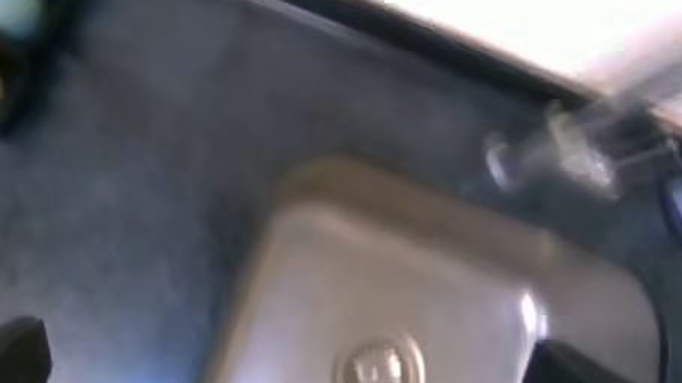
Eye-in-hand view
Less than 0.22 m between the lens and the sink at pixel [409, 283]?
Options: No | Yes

No

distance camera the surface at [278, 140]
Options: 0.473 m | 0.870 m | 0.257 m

0.473 m

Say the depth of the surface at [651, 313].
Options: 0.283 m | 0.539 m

0.539 m

